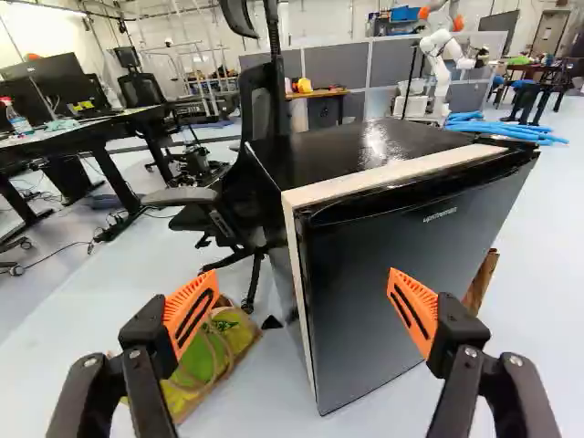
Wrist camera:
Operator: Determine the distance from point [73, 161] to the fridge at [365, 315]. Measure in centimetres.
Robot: 352.1 centimetres
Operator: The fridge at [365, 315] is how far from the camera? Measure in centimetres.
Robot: 43.5 centimetres
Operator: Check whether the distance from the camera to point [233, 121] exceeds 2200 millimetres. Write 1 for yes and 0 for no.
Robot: 1
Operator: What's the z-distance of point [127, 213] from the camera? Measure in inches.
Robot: 72.5 inches
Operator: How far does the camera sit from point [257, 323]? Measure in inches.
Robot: 39.8 inches
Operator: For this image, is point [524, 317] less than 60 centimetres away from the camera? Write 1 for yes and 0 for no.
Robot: 0
